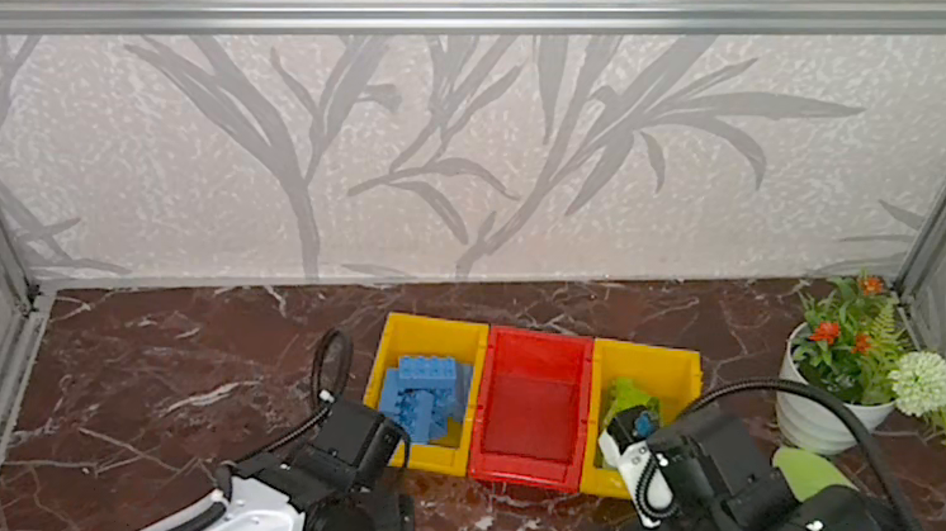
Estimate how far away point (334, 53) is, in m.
1.017
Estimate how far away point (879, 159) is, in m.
1.132
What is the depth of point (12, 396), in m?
1.150
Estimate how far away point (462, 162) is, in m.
1.128
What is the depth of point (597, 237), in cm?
122.2
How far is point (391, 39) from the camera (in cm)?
100.8
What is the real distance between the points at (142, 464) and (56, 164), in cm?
38.3
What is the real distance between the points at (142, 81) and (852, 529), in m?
0.852
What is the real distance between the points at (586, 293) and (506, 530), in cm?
37.5
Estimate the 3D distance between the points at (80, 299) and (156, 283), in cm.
9.9
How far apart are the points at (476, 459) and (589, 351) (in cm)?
18.4
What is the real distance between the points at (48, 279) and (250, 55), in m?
0.454
